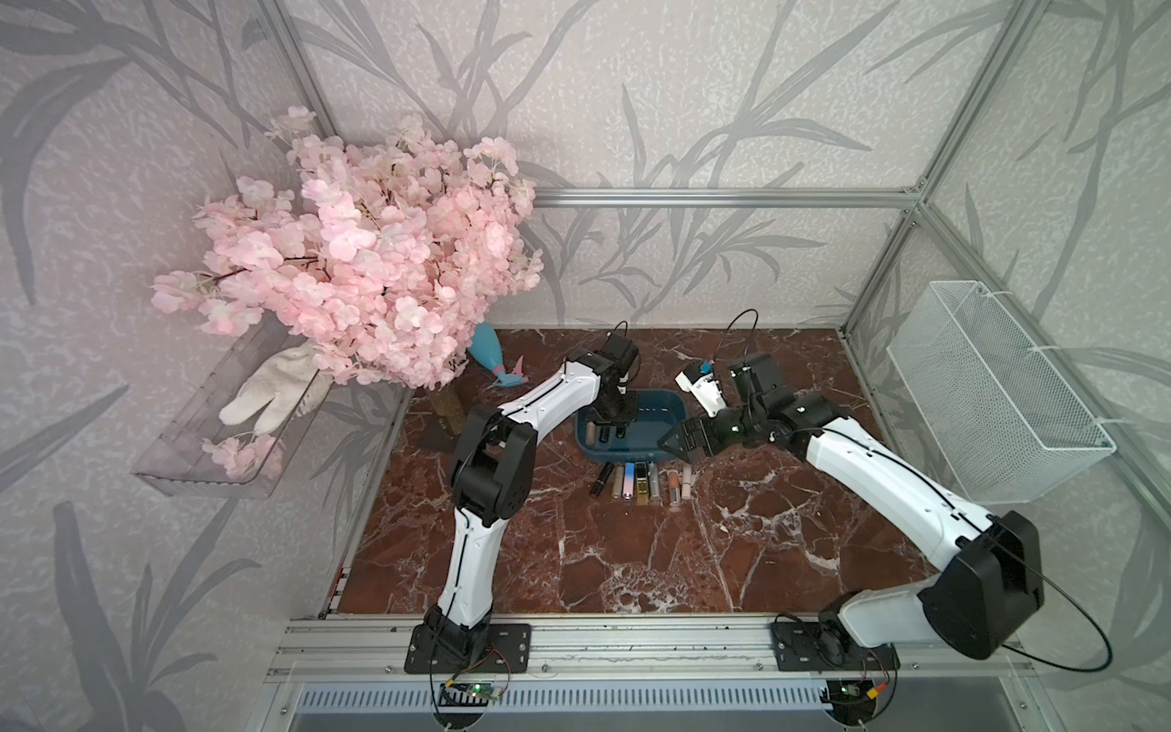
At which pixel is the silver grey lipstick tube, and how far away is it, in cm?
(653, 472), 94.4 cm
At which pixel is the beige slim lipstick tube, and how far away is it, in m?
(617, 480), 0.937 m
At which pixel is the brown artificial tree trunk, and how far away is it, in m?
(445, 401), 0.919 m
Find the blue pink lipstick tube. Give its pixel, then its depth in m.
(629, 468), 0.948 m
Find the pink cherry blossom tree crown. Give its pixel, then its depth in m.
(391, 288), 0.649 m
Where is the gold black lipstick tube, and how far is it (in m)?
(641, 468), 0.951 m
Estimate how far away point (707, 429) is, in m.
0.69
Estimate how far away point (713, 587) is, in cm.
81.6
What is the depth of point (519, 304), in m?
1.22
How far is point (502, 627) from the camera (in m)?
0.77
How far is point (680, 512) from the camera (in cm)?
90.8
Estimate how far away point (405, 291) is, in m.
0.64
